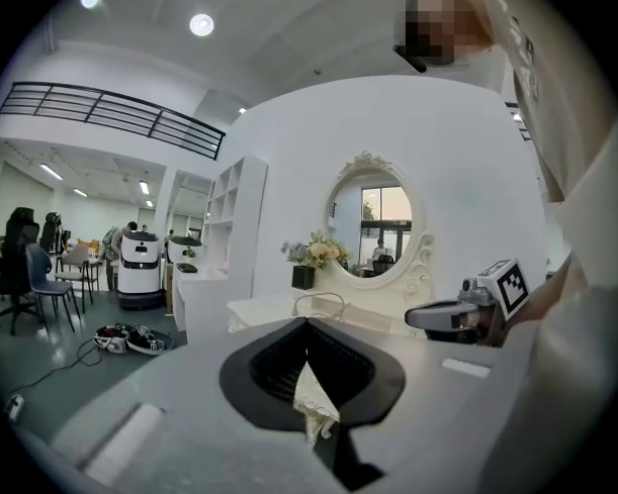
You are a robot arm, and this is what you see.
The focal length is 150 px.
> From this vantage point, how far off is the point at 350,177? Report lengths in centimetres. Number only.
82.8
> does the point at 401,308 sit further than 100 cm away from the lens
Yes or no?
no
> How far is the point at 213,324 from where the picture was taken? Report lengths in centimetres. Number only.
112.9
> How much distance separates the camera from the point at 179,269? Report lengths in centimetres. Number only.
117.8
> How much is the distance from the point at 396,124 to the point at 179,269? Report lengths in centimetres. Number only.
205.3
> Ranking the point at 396,124 and the point at 428,141 by distance from the camera, which comes out farther?
point at 396,124
